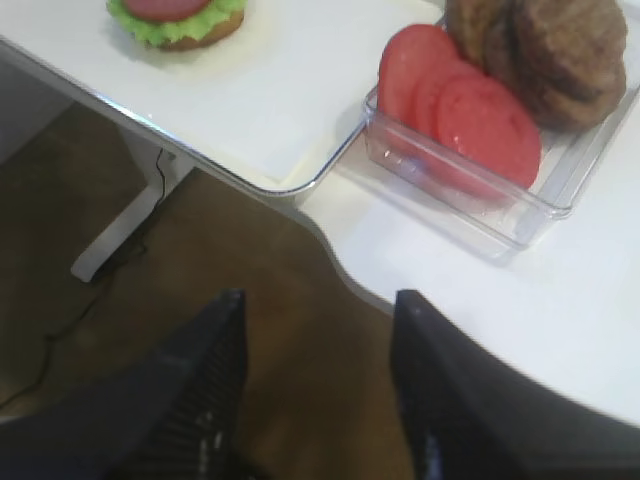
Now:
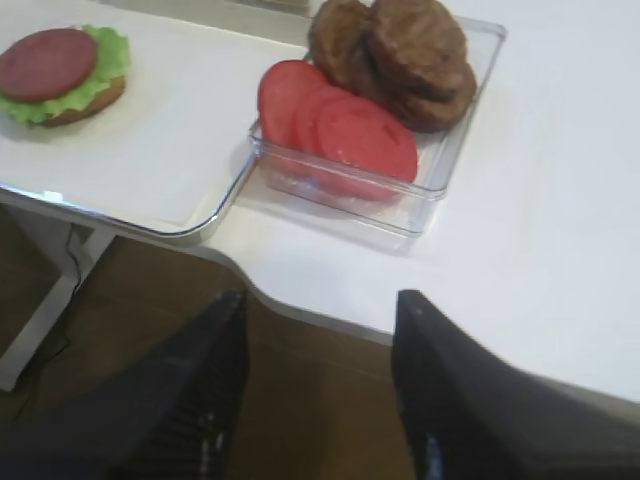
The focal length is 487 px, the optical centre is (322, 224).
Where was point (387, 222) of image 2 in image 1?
[490, 226]
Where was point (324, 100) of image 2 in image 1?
[451, 76]
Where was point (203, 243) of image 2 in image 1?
[295, 206]
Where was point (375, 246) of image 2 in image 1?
[470, 247]
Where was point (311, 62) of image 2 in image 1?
[444, 28]
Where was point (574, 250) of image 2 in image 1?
out of view
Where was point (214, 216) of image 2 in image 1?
[312, 182]
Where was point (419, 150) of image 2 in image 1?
[543, 152]
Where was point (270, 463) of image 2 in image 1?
[303, 407]
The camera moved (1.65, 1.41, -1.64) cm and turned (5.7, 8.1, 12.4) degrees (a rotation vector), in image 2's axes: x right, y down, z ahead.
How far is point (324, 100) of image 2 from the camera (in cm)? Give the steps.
Same point in image 1: (451, 76)
Lens distortion: small
Without the rotation = (451, 76) rotated by (-5.7, -8.1, -12.4) degrees = (350, 114)
Parallax in x = 350 − 324 = 26 px
Pixels from centre = 350 − 322 = 28 px
Depth = (focal length × move right − pixels from centre × move ahead) / parallax = (487 × 1.65 − 28 × (-1.64)) / 26 = (803.55 − (-45.92)) / 26 = 849.47 / 26 = 32.7 cm
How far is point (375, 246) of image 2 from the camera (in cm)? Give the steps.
Same point in image 1: (470, 247)
Lens distortion: small
Without the rotation = (470, 247) rotated by (-5.7, -8.1, -12.4) degrees = (405, 270)
Parallax in x = 405 − 375 = 30 px
Pixels from centre = 405 − 322 = 83 px
Depth = (focal length × move right − pixels from centre × move ahead) / parallax = (487 × 1.65 − 83 × (-1.64)) / 30 = (803.55 − (-136.12)) / 30 = 939.67 / 30 = 31.3 cm
